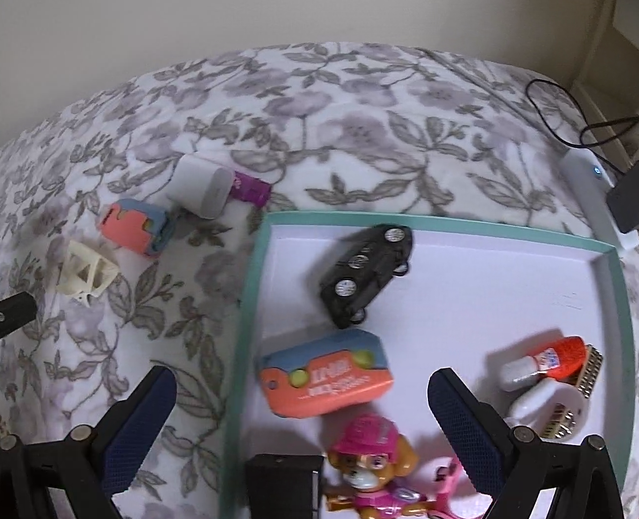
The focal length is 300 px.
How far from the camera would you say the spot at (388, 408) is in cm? 16.2 cm
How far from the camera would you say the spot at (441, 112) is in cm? 26.8 cm
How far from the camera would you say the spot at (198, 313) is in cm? 19.9 cm
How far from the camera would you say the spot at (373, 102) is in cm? 27.7 cm
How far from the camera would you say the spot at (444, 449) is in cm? 14.8 cm
